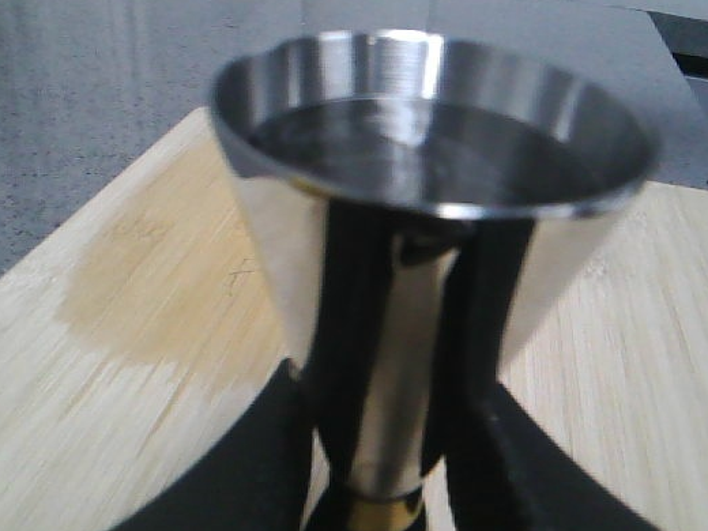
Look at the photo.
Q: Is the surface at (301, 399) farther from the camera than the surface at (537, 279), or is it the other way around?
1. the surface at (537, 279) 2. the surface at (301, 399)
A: 2.
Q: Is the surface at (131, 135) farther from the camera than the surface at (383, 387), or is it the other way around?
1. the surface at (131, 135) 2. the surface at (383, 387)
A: 1.
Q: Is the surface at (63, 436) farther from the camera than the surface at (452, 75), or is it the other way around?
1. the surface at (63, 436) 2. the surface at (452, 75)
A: 1.
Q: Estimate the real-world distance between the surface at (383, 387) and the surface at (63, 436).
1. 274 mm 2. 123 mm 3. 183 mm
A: 2.
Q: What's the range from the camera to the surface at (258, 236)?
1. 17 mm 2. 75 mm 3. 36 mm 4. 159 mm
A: 2.
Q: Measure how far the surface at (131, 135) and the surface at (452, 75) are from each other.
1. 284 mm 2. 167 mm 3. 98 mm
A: 1.
